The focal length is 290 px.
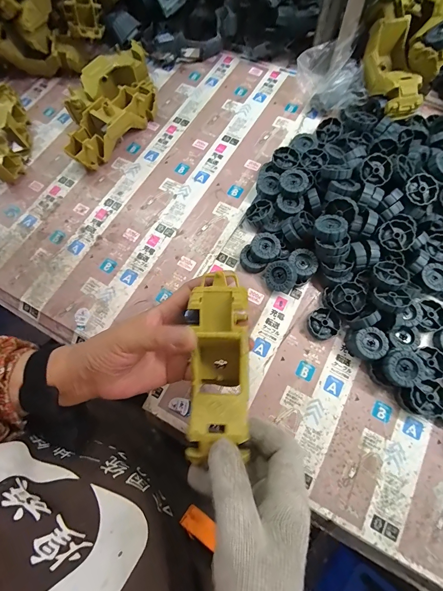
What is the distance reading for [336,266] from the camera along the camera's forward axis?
36.1cm

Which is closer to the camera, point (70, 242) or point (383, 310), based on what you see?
point (383, 310)

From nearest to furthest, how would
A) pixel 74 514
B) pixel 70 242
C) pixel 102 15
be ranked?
pixel 74 514, pixel 70 242, pixel 102 15

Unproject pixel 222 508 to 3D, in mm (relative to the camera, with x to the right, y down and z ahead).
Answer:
(1, 154, 210)

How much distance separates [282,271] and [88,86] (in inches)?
17.33

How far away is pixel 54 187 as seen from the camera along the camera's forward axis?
1.518 ft

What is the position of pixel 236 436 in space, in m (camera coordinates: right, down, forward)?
(0.013, 0.121, 0.247)

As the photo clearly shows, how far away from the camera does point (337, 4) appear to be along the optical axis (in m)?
0.43

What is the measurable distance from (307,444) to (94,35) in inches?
28.28

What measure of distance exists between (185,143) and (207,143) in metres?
0.04

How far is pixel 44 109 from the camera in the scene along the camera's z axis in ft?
1.74

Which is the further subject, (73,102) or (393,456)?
(73,102)

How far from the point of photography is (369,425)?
330 millimetres

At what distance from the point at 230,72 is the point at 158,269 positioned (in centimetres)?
40.5

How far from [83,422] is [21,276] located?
0.23 m

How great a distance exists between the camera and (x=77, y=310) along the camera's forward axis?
383mm

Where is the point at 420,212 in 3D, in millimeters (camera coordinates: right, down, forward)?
(262, -110, 381)

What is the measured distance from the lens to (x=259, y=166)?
1.464 ft

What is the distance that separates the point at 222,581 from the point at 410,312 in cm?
32.6

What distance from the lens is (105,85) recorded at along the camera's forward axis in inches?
19.33

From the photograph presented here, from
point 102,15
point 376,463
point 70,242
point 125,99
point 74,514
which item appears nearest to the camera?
point 74,514

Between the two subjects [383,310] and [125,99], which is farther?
[125,99]

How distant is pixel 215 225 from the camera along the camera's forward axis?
1.363 feet
